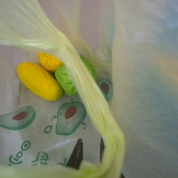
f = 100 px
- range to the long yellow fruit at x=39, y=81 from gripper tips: 0.152 m
